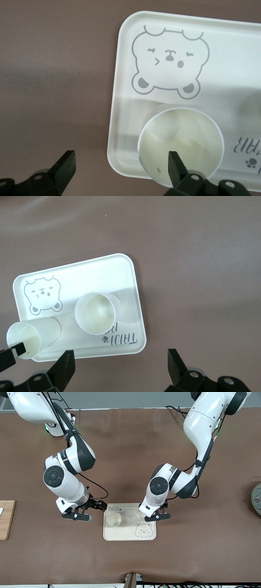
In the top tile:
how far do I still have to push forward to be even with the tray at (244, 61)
0.055m in the pointing direction.
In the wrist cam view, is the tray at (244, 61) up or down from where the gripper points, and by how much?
0.109m up in the tool frame.
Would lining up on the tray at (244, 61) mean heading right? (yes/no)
Yes.
